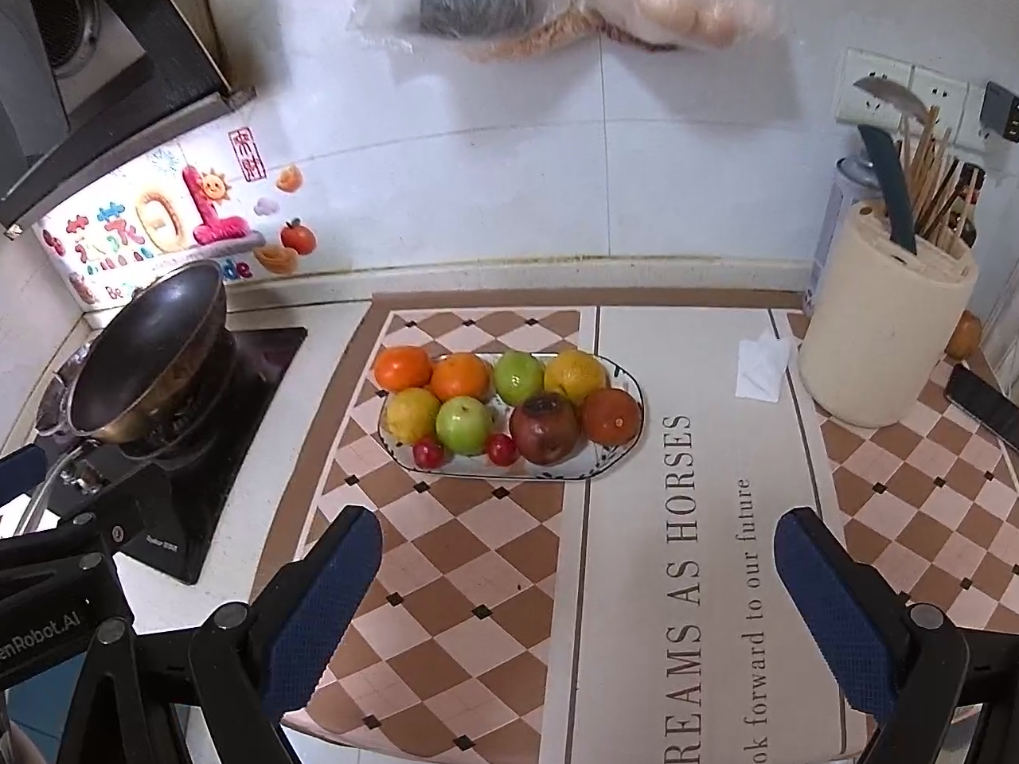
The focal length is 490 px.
Question: How wide does the bruised pomegranate near (x=543, y=429) measure?
Answer: 0.063 metres.

Question: Distance from the dark phone near (x=991, y=409) to the bruised pomegranate near (x=543, y=429)?
Answer: 0.558 metres.

Question: Checking: how far is the dark phone near (x=991, y=409) from my camera right now?
Answer: 0.459 metres.

